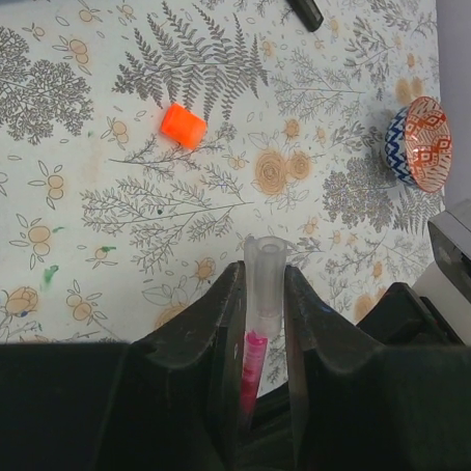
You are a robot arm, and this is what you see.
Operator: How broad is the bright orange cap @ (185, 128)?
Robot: Around 3.3cm
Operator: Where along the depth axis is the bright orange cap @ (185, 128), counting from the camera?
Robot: Around 32.2cm
